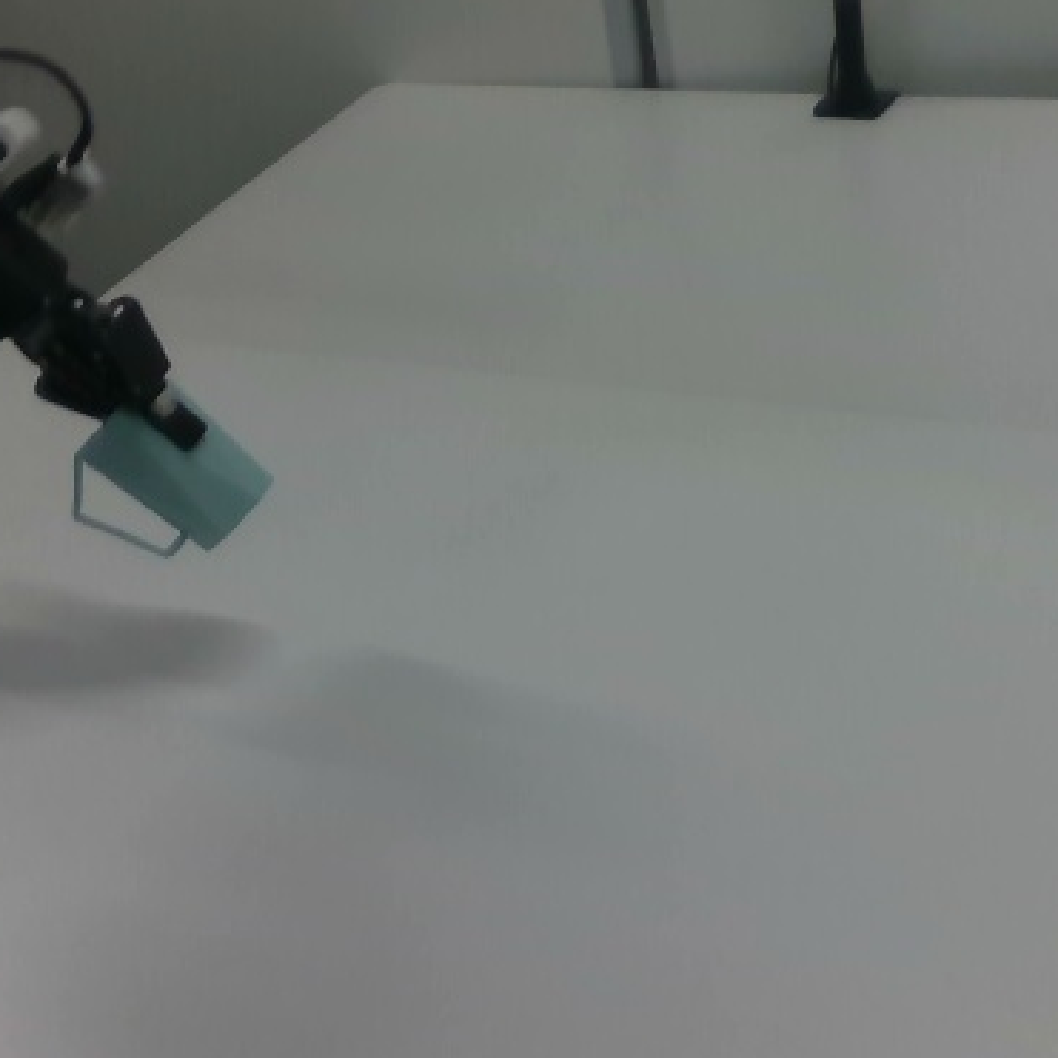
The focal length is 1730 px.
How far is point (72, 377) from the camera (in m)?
1.081
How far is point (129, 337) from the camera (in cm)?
104.7
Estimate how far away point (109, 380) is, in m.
1.074
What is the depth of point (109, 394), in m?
1.088
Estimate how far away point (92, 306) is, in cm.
103.7
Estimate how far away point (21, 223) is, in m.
1.050
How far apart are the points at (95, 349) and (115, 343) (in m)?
0.027
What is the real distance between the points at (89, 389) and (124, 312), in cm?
7.0
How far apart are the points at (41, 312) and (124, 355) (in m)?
0.058
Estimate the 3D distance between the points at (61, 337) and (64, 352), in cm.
0.9
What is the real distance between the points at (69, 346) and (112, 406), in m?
0.055
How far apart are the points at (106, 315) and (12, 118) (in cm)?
12.6
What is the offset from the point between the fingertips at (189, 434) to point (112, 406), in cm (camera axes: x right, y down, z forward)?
-4.6, -1.8, -1.0
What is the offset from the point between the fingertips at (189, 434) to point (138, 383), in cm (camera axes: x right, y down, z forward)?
-2.1, -3.0, -4.3
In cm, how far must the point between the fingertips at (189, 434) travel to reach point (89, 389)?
6.8
